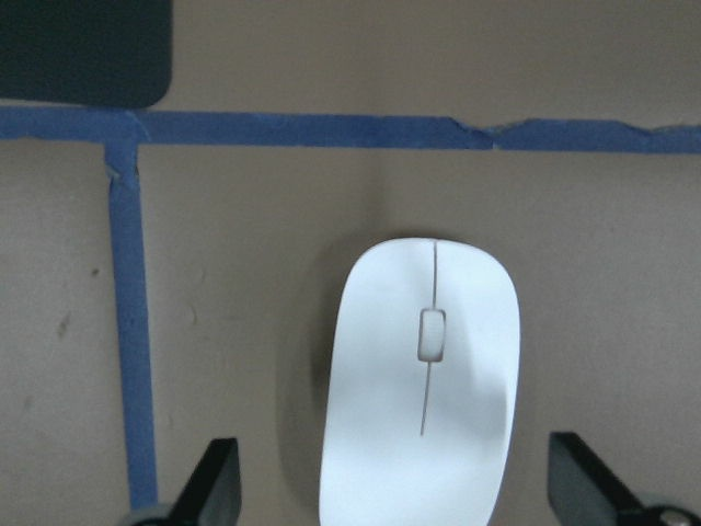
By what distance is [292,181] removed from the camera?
0.527 ft

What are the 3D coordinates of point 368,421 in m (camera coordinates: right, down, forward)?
(0.005, 0.049, 0.158)

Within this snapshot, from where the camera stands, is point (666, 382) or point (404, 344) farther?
point (666, 382)

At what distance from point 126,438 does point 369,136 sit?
5.19 inches

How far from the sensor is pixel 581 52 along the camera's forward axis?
156 millimetres

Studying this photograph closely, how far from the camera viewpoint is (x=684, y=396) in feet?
0.592

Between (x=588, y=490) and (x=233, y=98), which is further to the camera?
(x=233, y=98)

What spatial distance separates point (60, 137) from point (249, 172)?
0.058 metres

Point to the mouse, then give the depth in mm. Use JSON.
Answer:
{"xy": [421, 382], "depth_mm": 156}

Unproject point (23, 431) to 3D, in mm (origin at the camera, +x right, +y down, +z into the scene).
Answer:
(-113, 58, 174)

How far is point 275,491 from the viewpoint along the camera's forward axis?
0.182 m

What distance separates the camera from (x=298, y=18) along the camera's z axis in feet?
0.496

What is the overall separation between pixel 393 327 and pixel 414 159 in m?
0.053

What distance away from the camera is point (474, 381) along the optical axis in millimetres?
157

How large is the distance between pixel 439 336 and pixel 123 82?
122 millimetres

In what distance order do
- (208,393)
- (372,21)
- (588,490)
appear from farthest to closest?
1. (208,393)
2. (372,21)
3. (588,490)

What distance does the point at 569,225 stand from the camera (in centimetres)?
16.6

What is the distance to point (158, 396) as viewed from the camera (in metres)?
0.174
